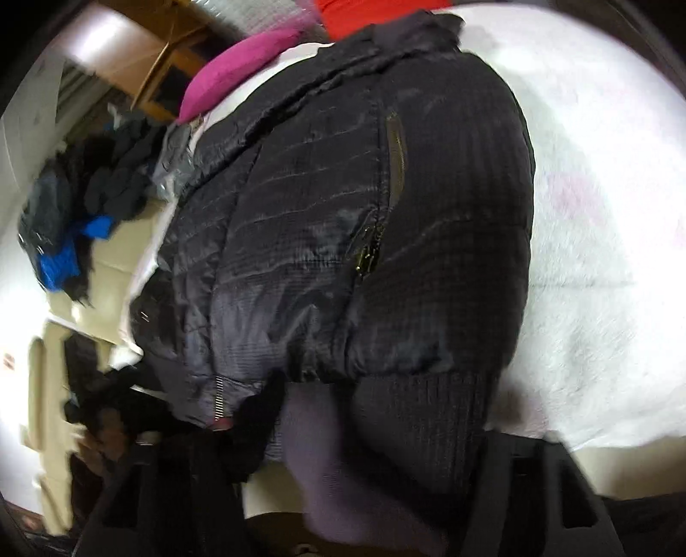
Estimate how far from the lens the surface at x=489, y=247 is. 8 centimetres
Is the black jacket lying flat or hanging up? It is lying flat on the white bedding.
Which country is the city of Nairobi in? Kenya
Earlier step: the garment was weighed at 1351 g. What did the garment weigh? It weighed 1351 g.
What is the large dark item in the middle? A puffy quilted jacket
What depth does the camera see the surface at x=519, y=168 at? 9 centimetres
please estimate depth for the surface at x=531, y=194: 9 centimetres
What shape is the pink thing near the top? It is long and rounded.
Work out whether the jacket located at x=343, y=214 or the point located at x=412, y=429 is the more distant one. the jacket
